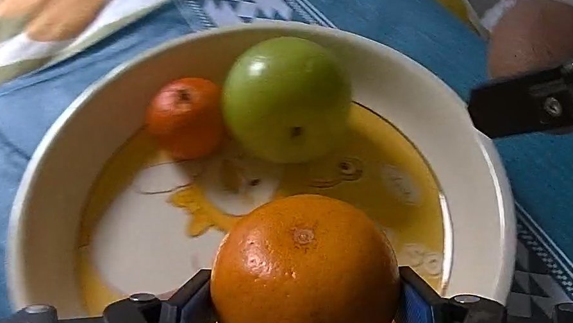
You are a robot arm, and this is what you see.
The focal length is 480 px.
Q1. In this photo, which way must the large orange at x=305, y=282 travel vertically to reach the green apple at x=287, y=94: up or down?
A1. up

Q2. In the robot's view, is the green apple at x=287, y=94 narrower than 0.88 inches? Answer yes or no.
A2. no

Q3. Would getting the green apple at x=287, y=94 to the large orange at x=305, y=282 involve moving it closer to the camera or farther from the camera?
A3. closer

